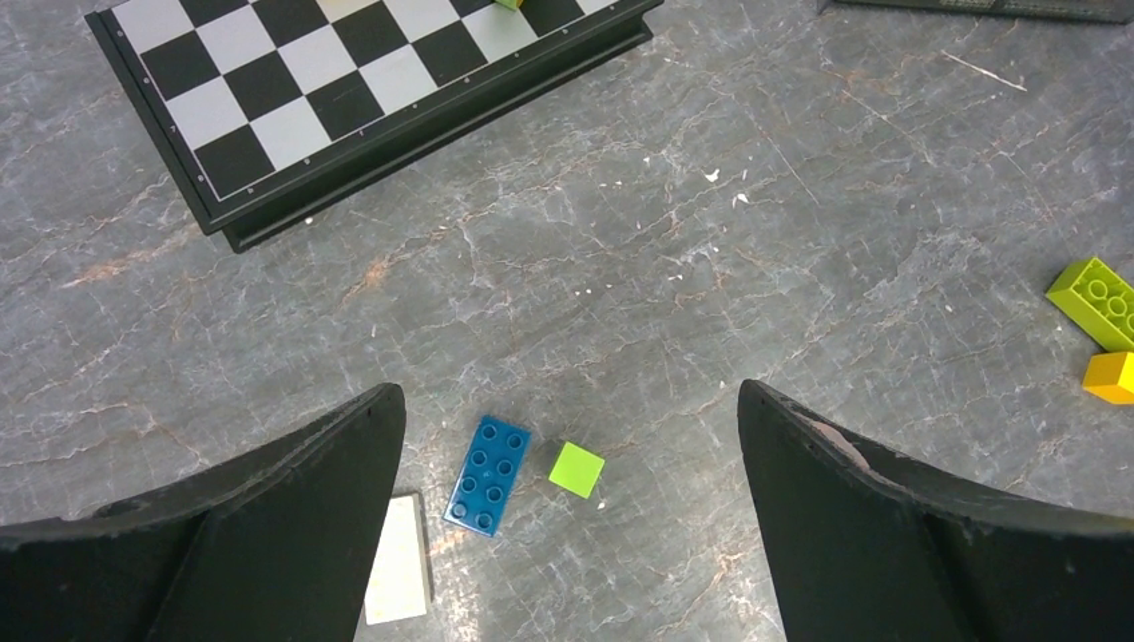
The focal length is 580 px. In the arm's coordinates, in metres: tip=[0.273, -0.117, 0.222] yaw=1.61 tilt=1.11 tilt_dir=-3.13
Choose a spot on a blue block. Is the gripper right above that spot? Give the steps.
Blue block: pixel (498, 448)
Spot straight below the gripper: (550, 430)
Offset right in the picture ≈ -0.031 m
Offset up in the picture ≈ -0.011 m
Picture right, in the arm's axes = (cos(yaw), sin(yaw)) = (cos(1.61), sin(1.61)) = (-0.039, 0.999)
Picture up, in the arm's axes = (-sin(yaw), cos(yaw)) = (-0.999, -0.039)
Move = offset right * picture right + offset up * picture up = -0.031 * (-0.039, 0.999) + (-0.011) * (-0.999, -0.039) = (0.012, -0.031) m
New position = tip + move = (0.273, -0.117) + (0.012, -0.031) = (0.285, -0.148) m
Length of the move = sqrt(0.012^2 + (-0.031)^2) = 0.033 m
Lined up (within 0.02 m)? 0.033 >= 0.02, so no
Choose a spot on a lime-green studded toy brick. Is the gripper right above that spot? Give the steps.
Lime-green studded toy brick: pixel (577, 468)
Spot straight below the gripper: (550, 430)
Offset right in the picture ≈ 0.014 m
Offset up in the picture ≈ -0.023 m
Picture right, in the arm's axes = (cos(yaw), sin(yaw)) = (cos(1.61), sin(1.61)) = (-0.039, 0.999)
Picture up, in the arm's axes = (-sin(yaw), cos(yaw)) = (-0.999, -0.039)
Move = offset right * picture right + offset up * picture up = 0.014 * (-0.039, 0.999) + (-0.023) * (-0.999, -0.039) = (0.022, 0.015) m
New position = tip + move = (0.273, -0.117) + (0.022, 0.015) = (0.295, -0.102) m
Length of the move = sqrt(0.022^2 + 0.015^2) = 0.027 m
Lined up (within 0.02 m)? 0.027 >= 0.02, so no
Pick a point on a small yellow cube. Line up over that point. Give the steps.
Small yellow cube: pixel (1107, 380)
Spot straight below the gripper: (550, 430)
Offset right in the picture ≈ 0.358 m
Offset up in the picture ≈ 0.030 m
Picture right, in the arm's axes = (cos(yaw), sin(yaw)) = (cos(1.61), sin(1.61)) = (-0.039, 0.999)
Picture up, in the arm's axes = (-sin(yaw), cos(yaw)) = (-0.999, -0.039)
Move = offset right * picture right + offset up * picture up = 0.358 * (-0.039, 0.999) + 0.030 * (-0.999, -0.039) = (-0.044, 0.356) m
New position = tip + move = (0.273, -0.117) + (-0.044, 0.356) = (0.229, 0.239) m
Length of the move = sqrt((-0.044)^2 + 0.356^2) = 0.359 m
Lined up before the move (within 0.02 m)? 0.359 >= 0.02, so no
